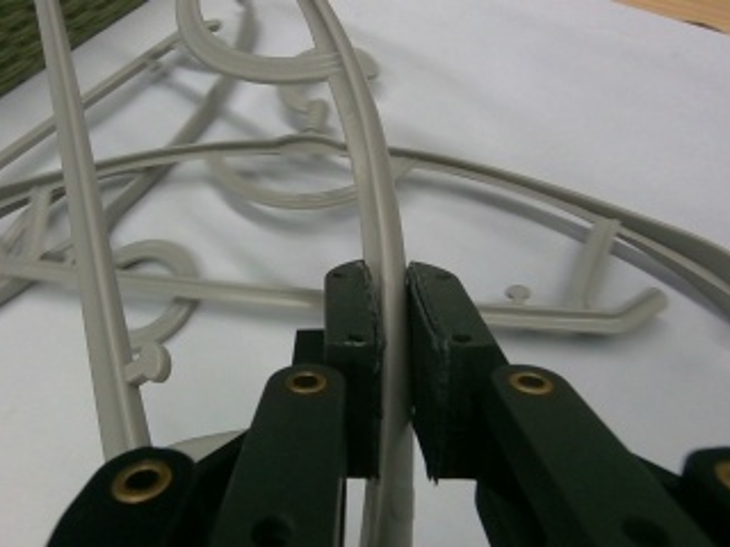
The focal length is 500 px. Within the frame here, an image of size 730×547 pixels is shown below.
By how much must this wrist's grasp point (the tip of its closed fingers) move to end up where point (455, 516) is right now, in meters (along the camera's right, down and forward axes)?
(0.030, 0.085, 0.076)

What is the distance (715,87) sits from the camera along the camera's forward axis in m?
0.281

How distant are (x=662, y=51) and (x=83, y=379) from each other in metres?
0.370

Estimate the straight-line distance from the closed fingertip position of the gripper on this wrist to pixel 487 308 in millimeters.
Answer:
117

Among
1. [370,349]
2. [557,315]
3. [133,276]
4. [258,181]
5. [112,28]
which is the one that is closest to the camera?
[370,349]

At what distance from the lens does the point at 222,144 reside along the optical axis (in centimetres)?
28.2

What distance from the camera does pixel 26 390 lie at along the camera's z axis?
23.5 cm

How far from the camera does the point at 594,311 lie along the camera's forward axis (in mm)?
210

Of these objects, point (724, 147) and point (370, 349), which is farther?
point (724, 147)

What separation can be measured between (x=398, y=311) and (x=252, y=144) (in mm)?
213

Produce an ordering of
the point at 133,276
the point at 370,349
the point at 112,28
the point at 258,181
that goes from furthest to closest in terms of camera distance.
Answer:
1. the point at 112,28
2. the point at 258,181
3. the point at 133,276
4. the point at 370,349

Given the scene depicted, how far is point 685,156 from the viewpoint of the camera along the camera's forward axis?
260mm

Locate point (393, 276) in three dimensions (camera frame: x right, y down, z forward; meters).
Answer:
(0.006, 0.001, 0.103)

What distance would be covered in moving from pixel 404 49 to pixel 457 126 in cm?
8.2

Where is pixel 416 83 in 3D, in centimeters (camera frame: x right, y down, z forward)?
(3.2, -12.0, 31.3)

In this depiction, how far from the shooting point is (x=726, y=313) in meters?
0.214

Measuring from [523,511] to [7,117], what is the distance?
43.0 cm

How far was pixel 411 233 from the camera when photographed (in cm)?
25.6

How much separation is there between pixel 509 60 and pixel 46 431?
329mm

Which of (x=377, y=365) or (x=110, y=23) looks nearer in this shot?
(x=377, y=365)

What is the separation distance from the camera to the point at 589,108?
0.285 metres

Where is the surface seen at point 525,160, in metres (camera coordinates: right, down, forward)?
(0.086, -0.061, 0.271)

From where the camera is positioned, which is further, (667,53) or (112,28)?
(112,28)

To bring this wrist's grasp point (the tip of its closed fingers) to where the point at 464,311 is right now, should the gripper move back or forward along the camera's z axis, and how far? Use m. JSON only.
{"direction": "back", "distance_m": 0.027}

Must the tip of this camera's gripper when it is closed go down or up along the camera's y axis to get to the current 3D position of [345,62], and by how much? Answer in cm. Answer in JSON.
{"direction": "up", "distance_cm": 6.3}

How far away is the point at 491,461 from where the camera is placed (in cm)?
7.2

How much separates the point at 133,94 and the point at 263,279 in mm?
197
